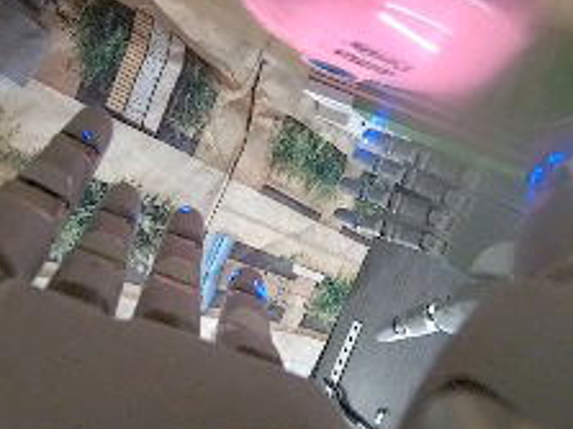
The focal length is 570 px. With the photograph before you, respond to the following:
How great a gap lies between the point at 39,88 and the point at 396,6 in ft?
1.764

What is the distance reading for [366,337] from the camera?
95.09 inches

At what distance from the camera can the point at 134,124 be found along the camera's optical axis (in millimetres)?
719

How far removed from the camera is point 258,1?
0.724ft

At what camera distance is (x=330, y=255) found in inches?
45.01

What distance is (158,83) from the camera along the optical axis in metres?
0.726

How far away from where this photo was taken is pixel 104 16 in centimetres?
64.6

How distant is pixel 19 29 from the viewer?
578mm

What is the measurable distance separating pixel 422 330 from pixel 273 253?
0.518 meters

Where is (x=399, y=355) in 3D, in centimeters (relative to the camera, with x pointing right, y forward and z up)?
(41.6, 231.8, -49.7)

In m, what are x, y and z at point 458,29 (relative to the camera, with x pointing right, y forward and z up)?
(0.051, 0.182, 0.053)

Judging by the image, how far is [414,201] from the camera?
1.736 ft

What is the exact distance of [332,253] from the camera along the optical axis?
1147 mm

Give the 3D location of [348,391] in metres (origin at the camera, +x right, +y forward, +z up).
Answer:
(0.230, 2.411, -0.656)
